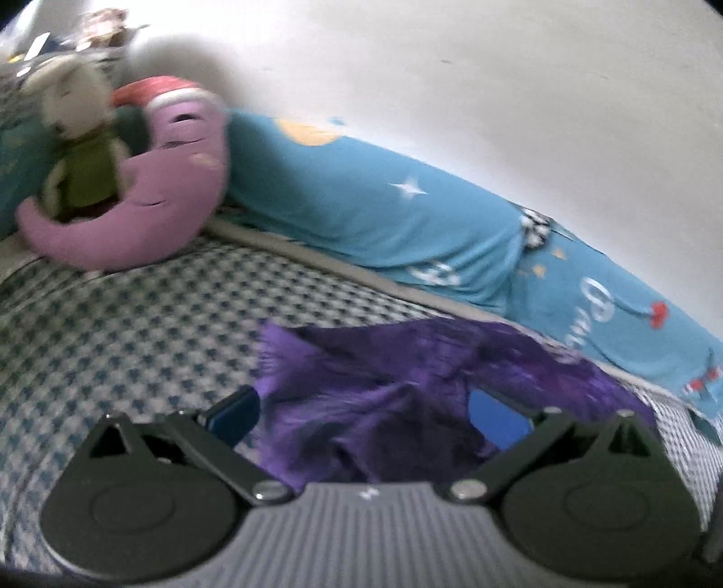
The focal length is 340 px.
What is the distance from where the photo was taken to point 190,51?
0.429 metres

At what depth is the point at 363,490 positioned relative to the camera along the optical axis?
60 mm

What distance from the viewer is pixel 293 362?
0.830 feet

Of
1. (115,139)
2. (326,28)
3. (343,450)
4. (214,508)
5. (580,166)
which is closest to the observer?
(214,508)

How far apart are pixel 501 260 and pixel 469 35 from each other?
1.214 feet

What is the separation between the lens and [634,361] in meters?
0.488

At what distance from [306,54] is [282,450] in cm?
56.5

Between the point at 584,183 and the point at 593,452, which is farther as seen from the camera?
the point at 584,183

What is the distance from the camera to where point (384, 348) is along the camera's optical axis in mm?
352

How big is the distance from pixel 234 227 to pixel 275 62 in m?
0.305

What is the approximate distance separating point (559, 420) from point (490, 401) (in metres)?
0.037

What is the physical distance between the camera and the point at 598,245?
515mm

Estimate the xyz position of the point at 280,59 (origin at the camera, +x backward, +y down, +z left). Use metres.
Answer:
(-0.438, -0.428, 0.150)

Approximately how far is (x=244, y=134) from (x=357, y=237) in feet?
0.788

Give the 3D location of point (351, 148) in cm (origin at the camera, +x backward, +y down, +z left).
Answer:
(-44.7, -23.8, 2.5)

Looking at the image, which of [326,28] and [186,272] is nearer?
[186,272]

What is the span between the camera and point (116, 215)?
11.31 inches

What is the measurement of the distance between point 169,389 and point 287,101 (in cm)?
48.2

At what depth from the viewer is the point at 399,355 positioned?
1.149 feet

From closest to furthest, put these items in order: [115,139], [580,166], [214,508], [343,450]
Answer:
[214,508] < [343,450] < [115,139] < [580,166]

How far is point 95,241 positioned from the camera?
0.272m

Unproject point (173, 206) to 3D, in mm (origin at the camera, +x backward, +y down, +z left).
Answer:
(-316, -118, 218)

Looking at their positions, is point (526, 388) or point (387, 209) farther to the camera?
point (387, 209)
